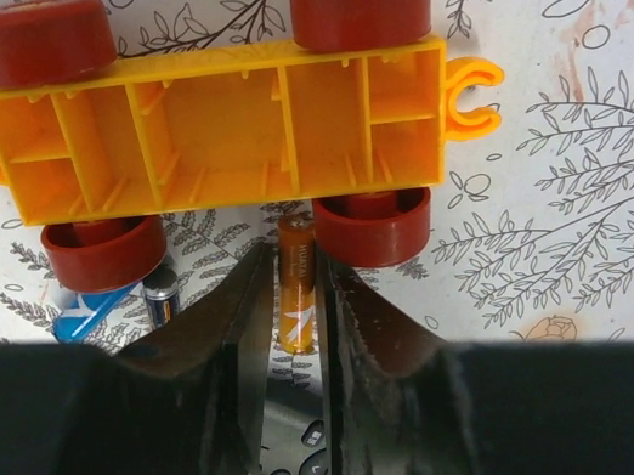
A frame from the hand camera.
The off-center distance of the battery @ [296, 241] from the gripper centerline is 0.1 centimeters right.
